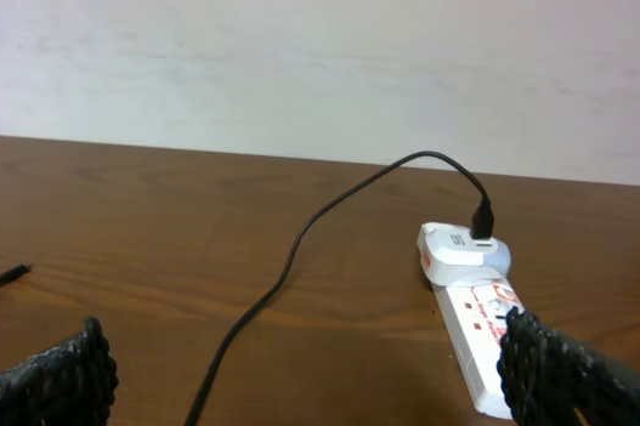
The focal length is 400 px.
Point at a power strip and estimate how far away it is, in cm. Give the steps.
Location: (465, 262)
Opposite edges: (447, 328), (518, 302)
Span in pixels = √((518 − 447)² + (328 − 302)²) = 76 px
Actual span ≈ 6.2 cm
Depth = focal length × actual span ÷ span in pixels = 400 × 6.2 ÷ 76 = 32.6 cm
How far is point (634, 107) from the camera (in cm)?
54.7
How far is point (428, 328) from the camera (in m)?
0.327
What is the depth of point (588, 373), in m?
0.068
